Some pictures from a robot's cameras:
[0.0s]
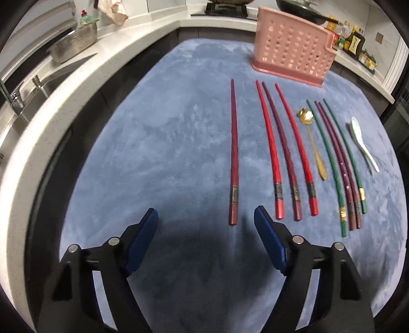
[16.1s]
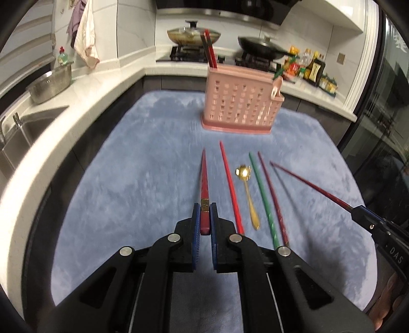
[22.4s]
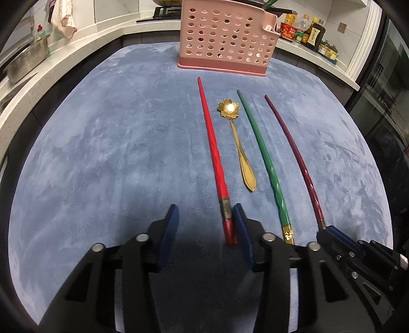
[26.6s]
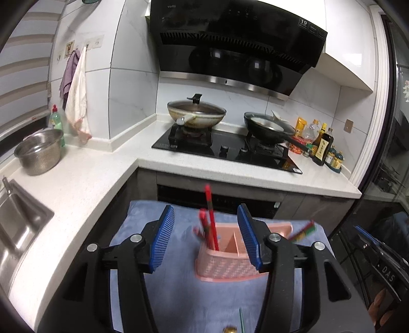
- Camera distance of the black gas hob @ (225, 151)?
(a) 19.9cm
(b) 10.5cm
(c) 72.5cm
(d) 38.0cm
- c
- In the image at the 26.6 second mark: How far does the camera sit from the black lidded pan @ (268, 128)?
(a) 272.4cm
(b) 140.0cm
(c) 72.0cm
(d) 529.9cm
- c
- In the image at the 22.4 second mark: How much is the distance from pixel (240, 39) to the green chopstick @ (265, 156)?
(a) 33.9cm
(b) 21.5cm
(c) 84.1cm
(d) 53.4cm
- b
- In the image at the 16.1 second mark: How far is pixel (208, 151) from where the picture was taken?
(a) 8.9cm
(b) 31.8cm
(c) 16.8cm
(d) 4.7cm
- b
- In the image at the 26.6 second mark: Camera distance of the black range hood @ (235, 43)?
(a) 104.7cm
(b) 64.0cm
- b
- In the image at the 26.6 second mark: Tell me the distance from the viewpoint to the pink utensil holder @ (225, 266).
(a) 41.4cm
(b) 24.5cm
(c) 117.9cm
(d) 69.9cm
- b
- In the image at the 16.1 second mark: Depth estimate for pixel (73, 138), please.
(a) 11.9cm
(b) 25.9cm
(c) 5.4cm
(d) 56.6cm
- b
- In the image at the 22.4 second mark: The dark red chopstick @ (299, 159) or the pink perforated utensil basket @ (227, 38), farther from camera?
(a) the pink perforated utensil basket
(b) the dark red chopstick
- a
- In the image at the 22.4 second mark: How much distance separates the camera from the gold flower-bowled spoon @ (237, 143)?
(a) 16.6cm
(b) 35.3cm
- a
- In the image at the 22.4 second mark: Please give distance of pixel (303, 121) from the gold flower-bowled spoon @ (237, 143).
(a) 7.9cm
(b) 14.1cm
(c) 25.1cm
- b
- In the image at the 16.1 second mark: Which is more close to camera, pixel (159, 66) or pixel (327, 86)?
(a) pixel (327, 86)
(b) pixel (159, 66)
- b
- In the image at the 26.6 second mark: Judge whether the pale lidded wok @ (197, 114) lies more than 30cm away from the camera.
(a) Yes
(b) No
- a
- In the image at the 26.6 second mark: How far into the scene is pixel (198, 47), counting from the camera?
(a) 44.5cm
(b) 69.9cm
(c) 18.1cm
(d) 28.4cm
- b
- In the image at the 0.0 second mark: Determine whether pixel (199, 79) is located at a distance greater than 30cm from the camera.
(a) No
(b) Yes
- a
